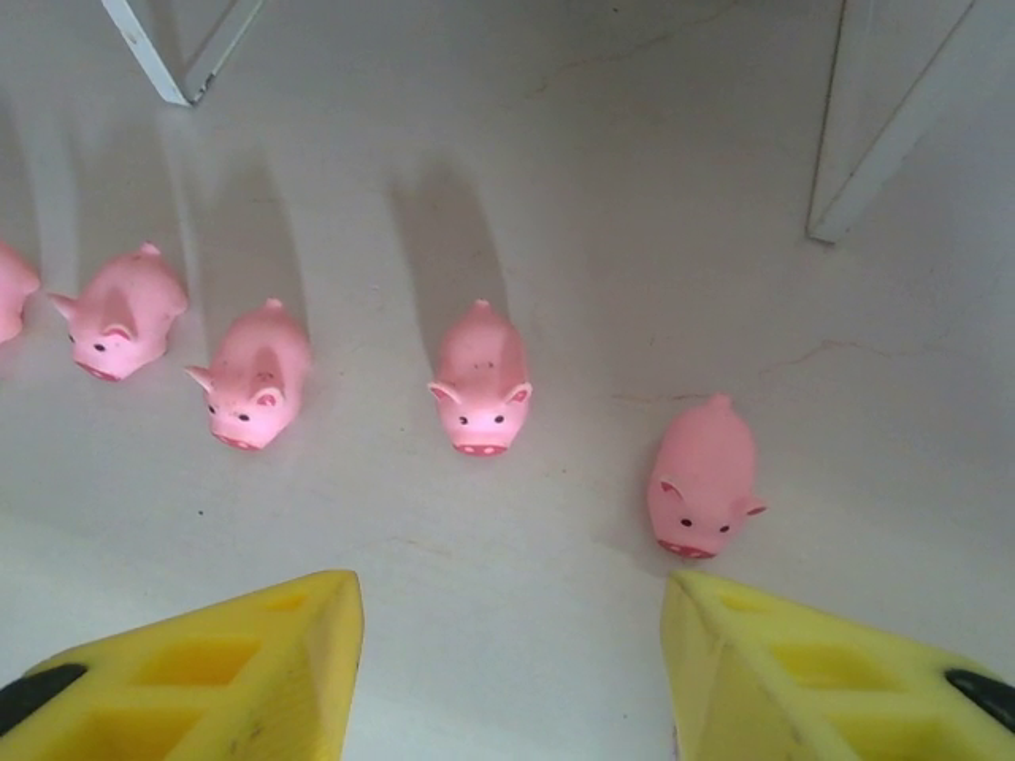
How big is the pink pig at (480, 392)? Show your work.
Actual span ≈ 4.5 cm
Opposite edges: (461, 450), (504, 319)
Span in the image = √((504 − 461)² + (450 − 319)²) = 138 px
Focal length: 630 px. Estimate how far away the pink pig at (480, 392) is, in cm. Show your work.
Distance from the camera = focal length × actual span ÷ span in the image = 630 × 4.5 ÷ 138 = 20.5 cm
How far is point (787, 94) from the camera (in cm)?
27.4
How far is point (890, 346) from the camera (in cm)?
22.6
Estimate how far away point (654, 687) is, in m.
0.19
